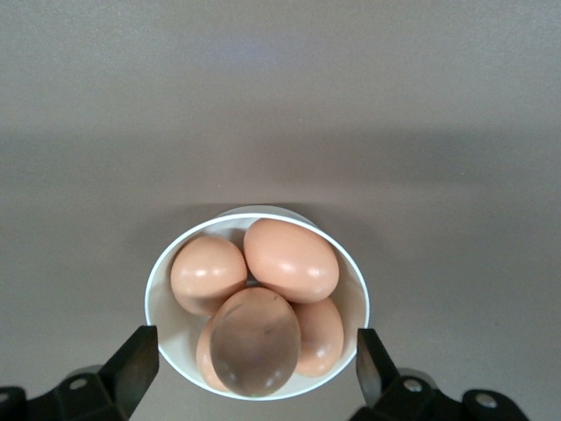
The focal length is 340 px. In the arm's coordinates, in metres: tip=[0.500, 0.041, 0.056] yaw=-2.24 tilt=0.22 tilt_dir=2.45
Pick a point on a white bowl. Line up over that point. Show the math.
White bowl: pixel (175, 324)
Spot straight below the gripper: (260, 335)
Gap right in the image: about -0.052 m
Gap up in the image: about -0.017 m (as if seen from straight overhead; perspective puts the point's pixel above the landing spot)
Image right, in the arm's axes = (cos(yaw), sin(yaw)) = (cos(-2.24), sin(-2.24)) = (-0.620, -0.784)
Image up, in the arm's axes = (-sin(yaw), cos(yaw)) = (0.784, -0.620)
Move = gap right * image right + gap up * image up = -0.052 * (-0.620, -0.784) + (-0.017) * (0.784, -0.620) = (0.019, 0.051) m
New position = tip + move = (0.500, 0.041) + (0.019, 0.051) = (0.519, 0.092) m
Length of the move = sqrt(0.019^2 + 0.051^2) = 0.054 m
Lined up before the move (within 0.02 m)? 0.054 >= 0.02, so no
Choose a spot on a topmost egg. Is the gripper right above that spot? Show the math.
Topmost egg: pixel (253, 340)
Spot straight below the gripper: (260, 335)
Gap right in the image: about -0.001 m
Gap up in the image: about 0.012 m
Image right, in the arm's axes = (cos(yaw), sin(yaw)) = (cos(-2.24), sin(-2.24)) = (-0.620, -0.784)
Image up, in the arm's axes = (-sin(yaw), cos(yaw)) = (0.784, -0.620)
Move = gap right * image right + gap up * image up = -0.001 * (-0.620, -0.784) + 0.012 * (0.784, -0.620) = (0.010, -0.007) m
New position = tip + move = (0.500, 0.041) + (0.010, -0.007) = (0.510, 0.034) m
Length of the move = sqrt(0.010^2 + (-0.007)^2) = 0.012 m
Lined up (within 0.02 m)? 0.012 < 0.02, so yes
